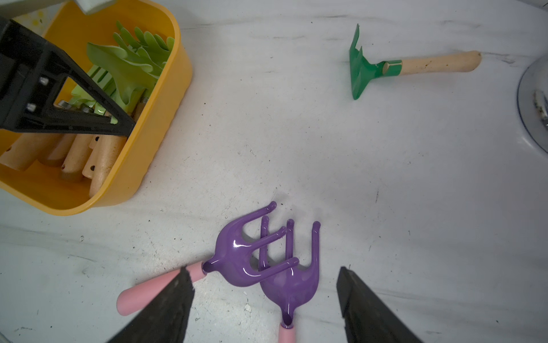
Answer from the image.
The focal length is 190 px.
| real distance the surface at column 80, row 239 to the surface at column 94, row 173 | 3 in |
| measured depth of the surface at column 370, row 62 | 11 in |
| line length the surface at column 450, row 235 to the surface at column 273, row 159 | 9 in |
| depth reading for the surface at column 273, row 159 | 10 in |
